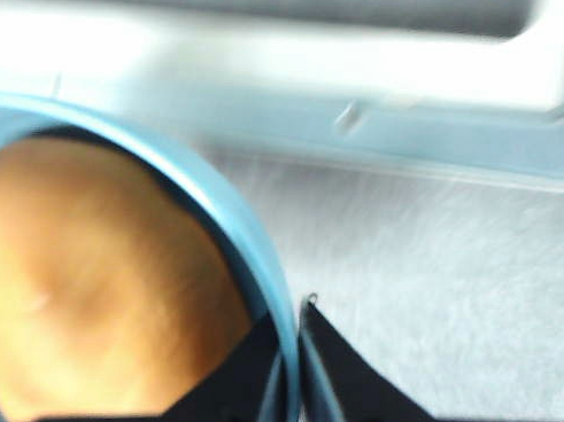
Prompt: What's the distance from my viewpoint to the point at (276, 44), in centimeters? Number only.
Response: 23.0

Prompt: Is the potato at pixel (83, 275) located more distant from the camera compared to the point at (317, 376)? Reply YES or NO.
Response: YES

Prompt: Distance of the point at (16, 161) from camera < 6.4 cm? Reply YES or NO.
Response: NO

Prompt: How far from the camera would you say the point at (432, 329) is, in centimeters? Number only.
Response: 22.6

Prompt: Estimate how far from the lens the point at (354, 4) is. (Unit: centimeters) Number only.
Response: 21.6

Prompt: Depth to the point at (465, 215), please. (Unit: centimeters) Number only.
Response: 21.4

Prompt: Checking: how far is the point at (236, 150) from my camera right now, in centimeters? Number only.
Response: 24.5

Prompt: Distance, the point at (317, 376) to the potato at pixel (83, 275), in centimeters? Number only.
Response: 5.9

